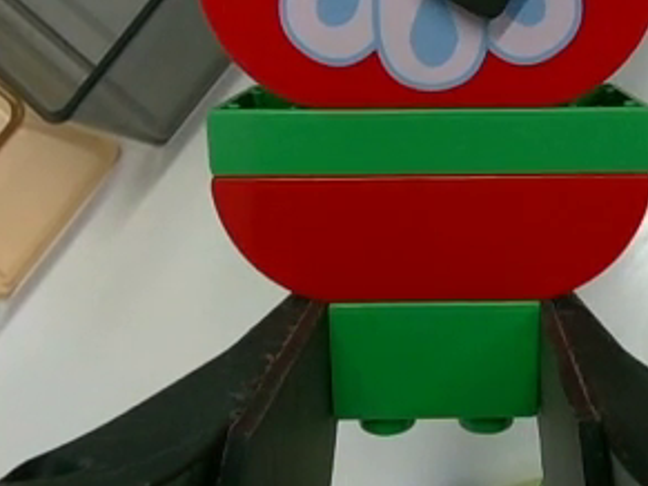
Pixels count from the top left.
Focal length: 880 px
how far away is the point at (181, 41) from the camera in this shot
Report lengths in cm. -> That's 29.2 cm.
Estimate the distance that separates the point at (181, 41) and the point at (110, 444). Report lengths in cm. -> Looks like 22.3 cm.
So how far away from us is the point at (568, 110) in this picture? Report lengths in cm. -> I'd estimate 11.6 cm.
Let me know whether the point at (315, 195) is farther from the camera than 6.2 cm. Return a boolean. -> true
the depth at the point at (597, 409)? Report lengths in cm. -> Around 8.6 cm.
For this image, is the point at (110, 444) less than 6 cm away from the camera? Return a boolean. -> false
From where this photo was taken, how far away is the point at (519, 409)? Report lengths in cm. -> Depth: 13.3 cm.
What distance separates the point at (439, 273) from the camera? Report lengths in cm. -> Around 12.6 cm.
